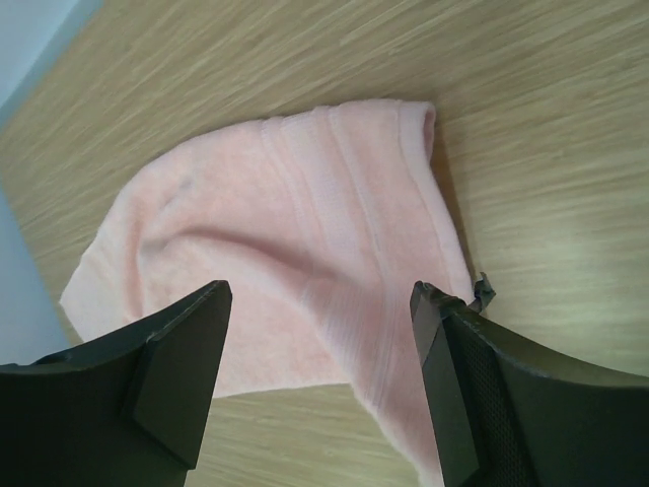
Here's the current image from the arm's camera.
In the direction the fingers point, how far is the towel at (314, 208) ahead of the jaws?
14.3 centimeters or so.
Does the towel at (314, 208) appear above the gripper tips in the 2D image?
Yes.
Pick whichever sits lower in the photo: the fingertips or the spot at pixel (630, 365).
The spot at pixel (630, 365) is lower in the photo.
